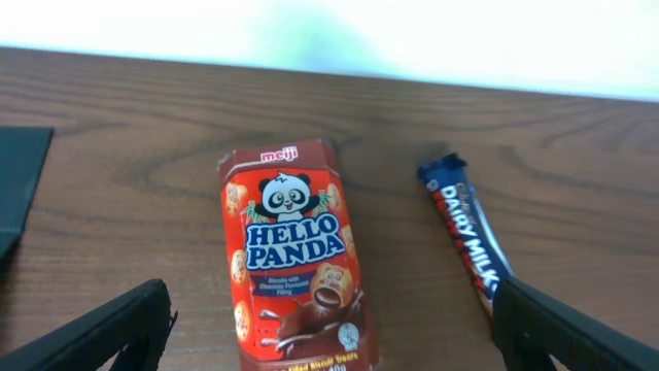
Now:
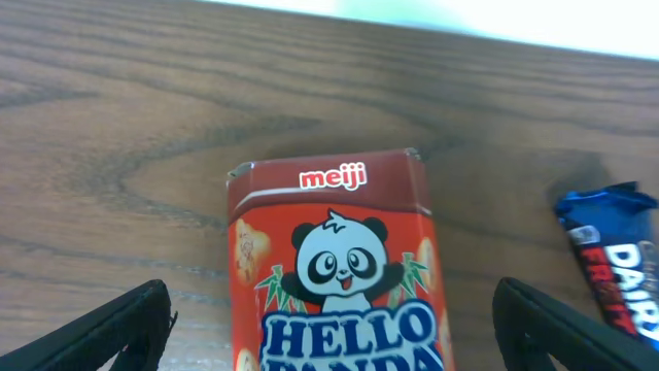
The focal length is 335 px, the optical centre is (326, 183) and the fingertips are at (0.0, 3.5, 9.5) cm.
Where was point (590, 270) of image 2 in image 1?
[437, 205]
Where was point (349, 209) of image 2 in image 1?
[289, 170]
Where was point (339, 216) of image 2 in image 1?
[283, 174]
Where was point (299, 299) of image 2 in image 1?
[264, 216]
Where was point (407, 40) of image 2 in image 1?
[326, 82]
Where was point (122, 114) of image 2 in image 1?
[143, 135]
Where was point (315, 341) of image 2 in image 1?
[274, 236]
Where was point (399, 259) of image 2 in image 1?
[317, 193]
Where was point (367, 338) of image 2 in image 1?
[302, 232]
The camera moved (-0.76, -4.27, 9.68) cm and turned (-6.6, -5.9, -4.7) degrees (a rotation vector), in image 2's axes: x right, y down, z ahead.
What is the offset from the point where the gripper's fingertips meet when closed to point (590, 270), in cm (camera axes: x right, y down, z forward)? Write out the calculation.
In image 1: (437, 205)
Lens distortion: small
With the camera's turn undone = (437, 205) rotated by (6.6, 5.9, 4.7) degrees = (476, 177)
Disparity in x = 476 − 590 = -114 px
Pixels from centre = 476 − 326 = 150 px
Depth = (focal length × move right − pixels from centre × move ahead) ÷ disparity = (335 × (-0.76) − 150 × 9.68) ÷ (-114) = (-254.6 − 1452) ÷ (-114) = -1706.6 ÷ (-114) = 15.0 cm
Right of the camera ≈ 12.0 cm
Down from the camera ≈ 3.9 cm
Offset = (right, down, depth) − fingertips = (12.0, 3.9, 15.0) − (0.0, 3.5, 9.5) = (12.0, 0.4, 5.5) cm
Would closing now pinch that exact spot? no
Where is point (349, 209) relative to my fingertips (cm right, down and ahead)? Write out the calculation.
In image 1: (289, 170)
Lens distortion: small
With the camera's turn undone = (289, 170) rotated by (6.6, 5.9, 4.7) degrees = (326, 130)
Disparity in y = 130 − 209 = -79 px
Pixels from centre = 130 − 183 = -53 px
Depth = (focal length × move down − pixels from centre × move ahead) ÷ disparity = (335 × (-4.27) − (-53) × 9.68) ÷ (-79) = (-1430.45 − (-513.04)) ÷ (-79) = -917.41 ÷ (-79) = 11.6 cm
Right of the camera = (x − centre x) × depth ÷ focal length = (349 − 326) × 11.6 ÷ 335 = 0.8 cm
Down from the camera = (y − centre y) × depth ÷ focal length = (209 − 183) × 11.6 ÷ 335 = 0.9 cm
Offset = (right, down, depth) − fingertips = (0.8, 0.9, 11.6) − (0.0, 3.5, 9.5) = (0.8, -2.6, 2.1) cm
Would closing now pinch that exact spot? no
